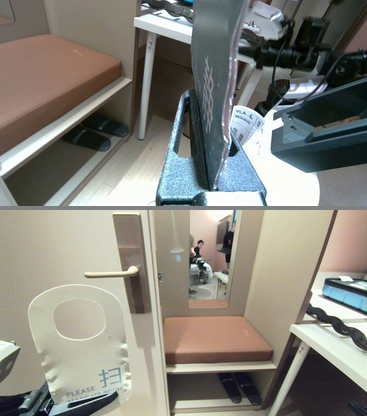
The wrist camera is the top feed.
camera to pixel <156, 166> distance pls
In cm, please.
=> About 110.1 centimetres.
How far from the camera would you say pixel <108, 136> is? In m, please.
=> Roughly 1.100 metres from the viewpoint.
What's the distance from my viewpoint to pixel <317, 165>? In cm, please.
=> The camera is 21.2 centimetres from pixel <317, 165>.
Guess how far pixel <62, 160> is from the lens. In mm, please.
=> 931 millimetres, roughly.
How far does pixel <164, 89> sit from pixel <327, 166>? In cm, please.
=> My estimate is 155.9 centimetres.
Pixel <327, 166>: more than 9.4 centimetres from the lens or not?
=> Yep.
